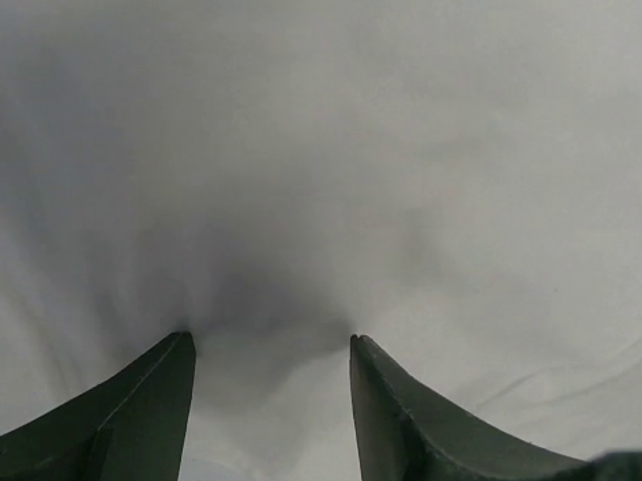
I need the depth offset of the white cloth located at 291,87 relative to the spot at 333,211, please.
Around -0.020 meters
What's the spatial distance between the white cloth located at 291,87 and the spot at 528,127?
Around 0.059 meters
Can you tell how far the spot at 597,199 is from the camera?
Around 0.147 meters
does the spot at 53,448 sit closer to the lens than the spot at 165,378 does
Yes
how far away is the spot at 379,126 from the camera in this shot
Around 0.120 meters
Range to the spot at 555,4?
Around 0.113 meters
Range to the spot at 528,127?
Around 0.129 meters
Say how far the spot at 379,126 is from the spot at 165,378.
Around 0.072 meters
